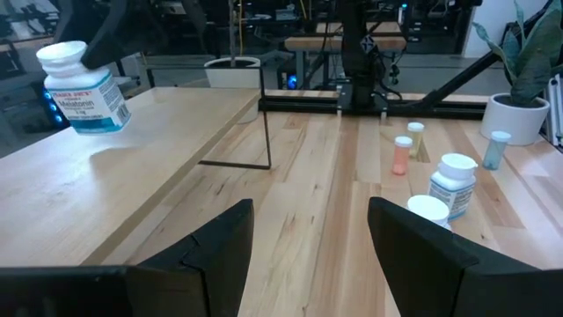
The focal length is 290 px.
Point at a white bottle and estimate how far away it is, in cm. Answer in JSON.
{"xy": [83, 88], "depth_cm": 25.1}
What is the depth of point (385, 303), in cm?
28.9
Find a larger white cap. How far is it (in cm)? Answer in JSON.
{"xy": [458, 165], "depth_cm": 34.8}
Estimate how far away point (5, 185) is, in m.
0.240
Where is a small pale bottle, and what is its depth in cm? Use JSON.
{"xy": [403, 141], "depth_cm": 46.0}
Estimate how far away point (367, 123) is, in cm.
68.0
